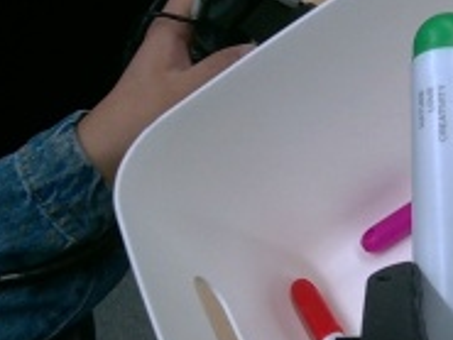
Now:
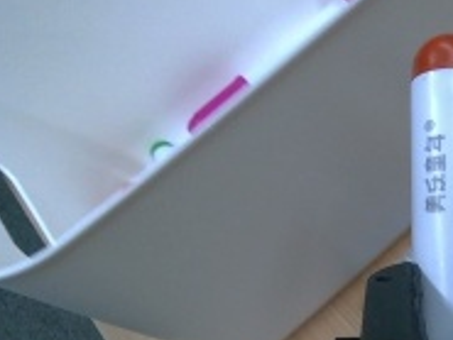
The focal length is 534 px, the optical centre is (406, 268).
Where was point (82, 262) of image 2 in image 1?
out of view
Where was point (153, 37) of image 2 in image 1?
[353, 160]
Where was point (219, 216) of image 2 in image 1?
out of view
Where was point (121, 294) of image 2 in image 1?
out of view
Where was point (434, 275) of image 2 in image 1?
moved
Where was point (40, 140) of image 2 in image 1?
[240, 253]
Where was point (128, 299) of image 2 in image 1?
out of view
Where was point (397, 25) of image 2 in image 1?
out of view
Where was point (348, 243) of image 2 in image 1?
out of view
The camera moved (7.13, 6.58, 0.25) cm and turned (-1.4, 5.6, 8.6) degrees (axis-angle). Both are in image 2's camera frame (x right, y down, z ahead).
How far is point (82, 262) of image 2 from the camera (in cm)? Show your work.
Same point in image 1: out of view, so can't triangulate
Depth by eye ≈ 14.6 cm
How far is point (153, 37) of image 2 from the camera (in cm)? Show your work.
Same point in image 1: (353, 160)
Lens distortion: small
Without the rotation = (353, 160) rotated by (1.4, -5.6, -8.6) degrees = (282, 158)
Disparity in x = 282 - 153 = 129 px
Pixels from centre = 282 - 406 = -124 px
Depth = (focal length · move right - pixels from centre · move ahead) / disparity = (534 · 7.13 - (-124) · 0.25) / 129 = (3807.42 - (-31)) / 129 = 3838.42 / 129 = 29.8 cm
